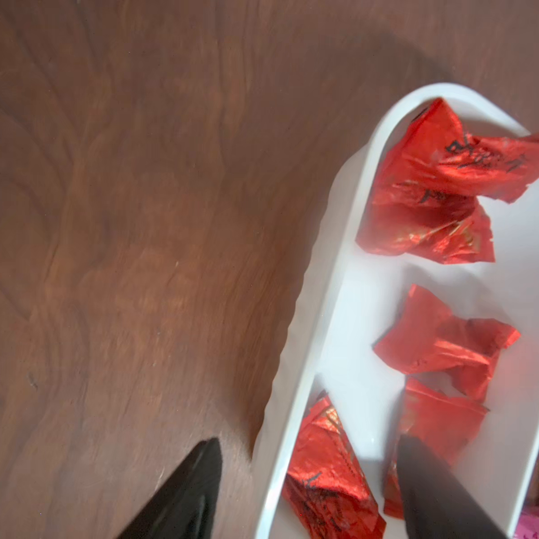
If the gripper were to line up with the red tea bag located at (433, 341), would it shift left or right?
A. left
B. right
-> B
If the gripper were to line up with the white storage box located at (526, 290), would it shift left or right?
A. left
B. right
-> B
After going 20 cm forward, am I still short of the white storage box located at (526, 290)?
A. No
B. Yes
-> A
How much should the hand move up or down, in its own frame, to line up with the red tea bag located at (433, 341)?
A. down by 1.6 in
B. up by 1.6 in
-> A
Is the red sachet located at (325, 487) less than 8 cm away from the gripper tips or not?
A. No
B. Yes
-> A
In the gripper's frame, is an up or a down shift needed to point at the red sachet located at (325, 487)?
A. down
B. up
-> A
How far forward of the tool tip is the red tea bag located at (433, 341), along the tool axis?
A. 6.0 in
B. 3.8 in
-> B
